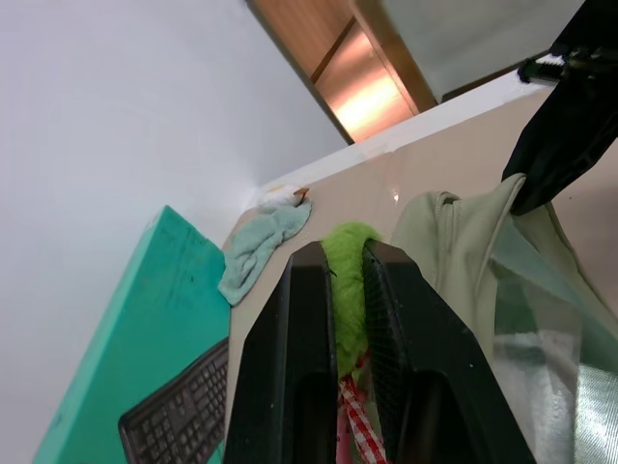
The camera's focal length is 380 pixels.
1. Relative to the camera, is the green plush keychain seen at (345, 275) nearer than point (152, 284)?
Yes
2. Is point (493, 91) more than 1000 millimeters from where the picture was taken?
No
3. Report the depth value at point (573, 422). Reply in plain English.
Point (573, 422) appears at a camera distance of 196 millimeters.
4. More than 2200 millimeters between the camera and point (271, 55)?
No
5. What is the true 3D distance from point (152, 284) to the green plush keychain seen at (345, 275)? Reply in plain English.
The distance of point (152, 284) from the green plush keychain seen at (345, 275) is about 439 millimeters.
